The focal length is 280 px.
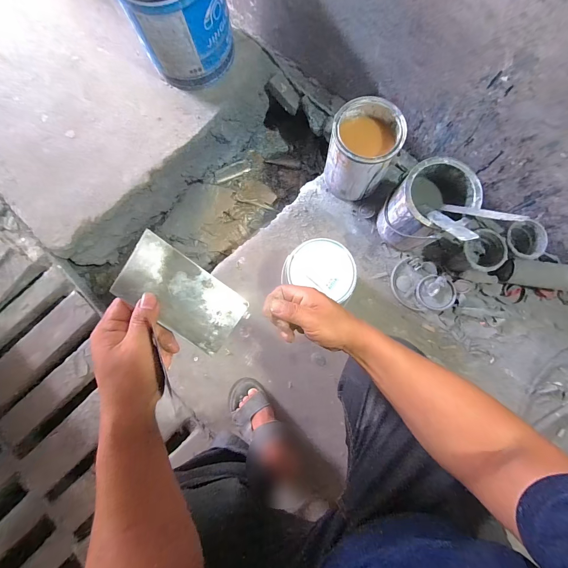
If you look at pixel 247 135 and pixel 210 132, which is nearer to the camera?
pixel 210 132

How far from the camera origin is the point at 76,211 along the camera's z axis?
35.15 inches

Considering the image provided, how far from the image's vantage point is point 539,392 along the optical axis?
29.85 inches

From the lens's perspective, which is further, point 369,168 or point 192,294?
point 369,168

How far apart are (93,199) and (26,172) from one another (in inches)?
9.91

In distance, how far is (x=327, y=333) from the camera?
33.7cm

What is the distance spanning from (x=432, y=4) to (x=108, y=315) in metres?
0.756

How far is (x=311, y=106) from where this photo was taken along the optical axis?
907 mm

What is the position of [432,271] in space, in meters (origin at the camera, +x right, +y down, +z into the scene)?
(0.410, -0.033, 0.773)

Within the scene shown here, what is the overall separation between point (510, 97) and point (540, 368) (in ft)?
2.245

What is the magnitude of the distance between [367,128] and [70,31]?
1.131 metres

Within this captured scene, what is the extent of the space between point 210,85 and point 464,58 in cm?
72.4

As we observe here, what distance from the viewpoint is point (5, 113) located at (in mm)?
943

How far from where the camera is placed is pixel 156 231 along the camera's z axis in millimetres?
1127

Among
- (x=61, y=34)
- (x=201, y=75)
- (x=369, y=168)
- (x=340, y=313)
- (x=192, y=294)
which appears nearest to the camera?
(x=192, y=294)

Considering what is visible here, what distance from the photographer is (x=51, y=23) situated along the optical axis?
100.4 centimetres

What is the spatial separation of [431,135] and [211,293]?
751 mm

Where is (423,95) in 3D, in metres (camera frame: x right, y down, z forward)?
(0.337, -0.455, 0.676)

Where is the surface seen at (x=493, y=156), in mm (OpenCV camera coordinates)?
(496, -302, 664)

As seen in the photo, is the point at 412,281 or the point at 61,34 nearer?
the point at 412,281

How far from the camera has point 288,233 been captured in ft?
2.677

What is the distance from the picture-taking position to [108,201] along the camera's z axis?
89.7 centimetres

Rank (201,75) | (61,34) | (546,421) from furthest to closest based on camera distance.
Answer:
(61,34), (201,75), (546,421)
